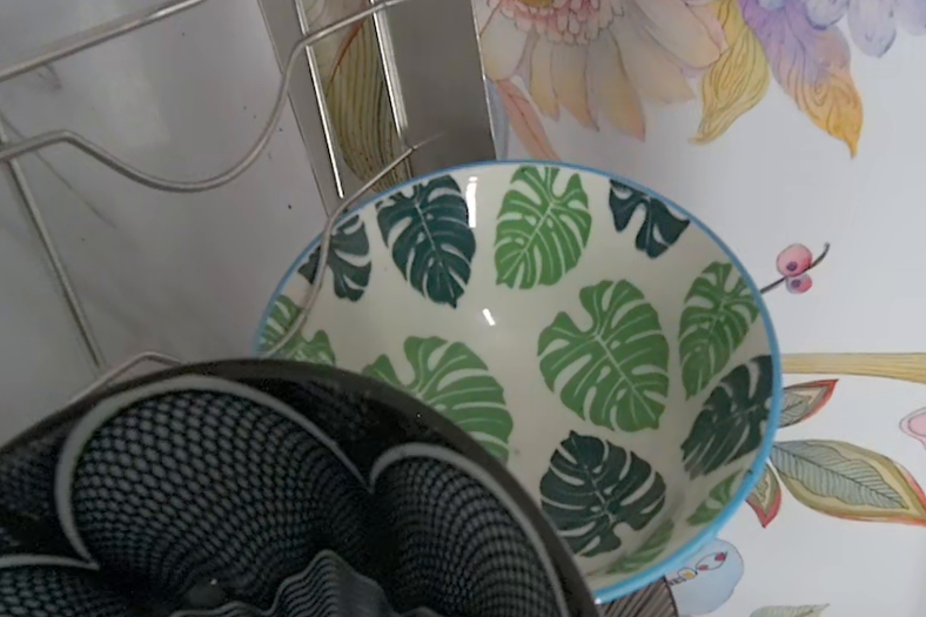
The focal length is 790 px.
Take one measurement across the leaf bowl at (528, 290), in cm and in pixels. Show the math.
Real size ≈ 11.5 cm
Edges: (362, 202), (750, 484)
Size in the image = √((750 − 362)² + (484 − 202)²) = 480 px
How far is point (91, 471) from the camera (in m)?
0.112
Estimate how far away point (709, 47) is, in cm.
26.3
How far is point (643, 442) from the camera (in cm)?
20.7
